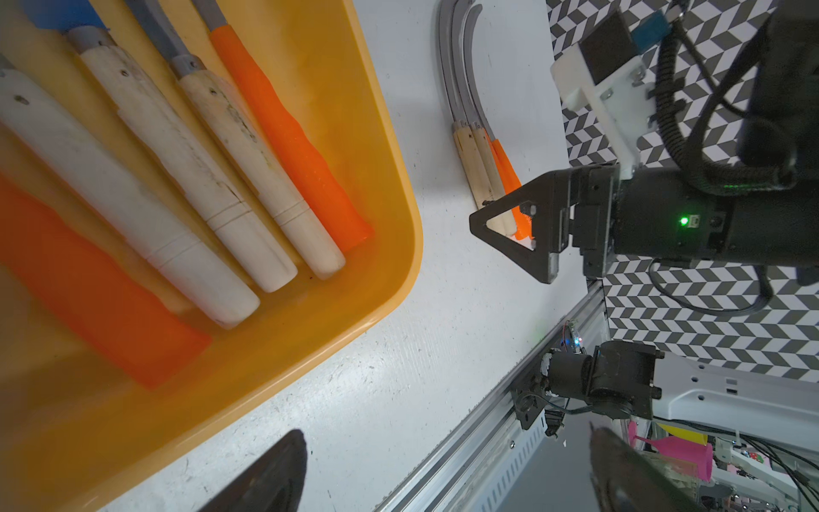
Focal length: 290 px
(1) Is the orange handle near (305, 166) still farther away than 3.9 inches along the line the tool tip is pointing? (Y/N)
Solution: Y
(2) Please give the horizontal and the vertical move that line up the jaws with the orange handle near (305, 166). In inches, please.
Solution: left 3.1 and up 2.3
